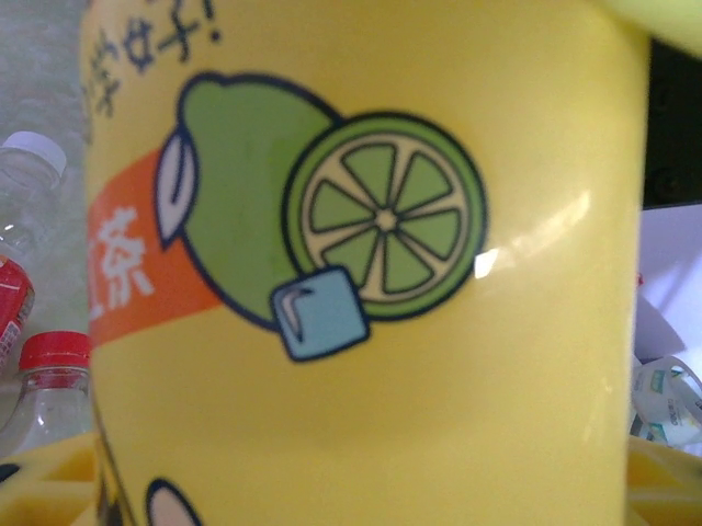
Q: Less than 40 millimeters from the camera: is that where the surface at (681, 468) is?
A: No.
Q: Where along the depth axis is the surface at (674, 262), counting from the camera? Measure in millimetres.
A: About 609 millimeters.
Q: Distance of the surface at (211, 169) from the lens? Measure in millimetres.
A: About 50 millimeters.
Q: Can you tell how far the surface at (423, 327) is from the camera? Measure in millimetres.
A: About 48 millimeters.
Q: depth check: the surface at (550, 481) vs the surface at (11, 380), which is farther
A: The surface at (11, 380).
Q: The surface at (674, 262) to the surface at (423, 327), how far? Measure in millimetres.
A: About 721 millimeters.
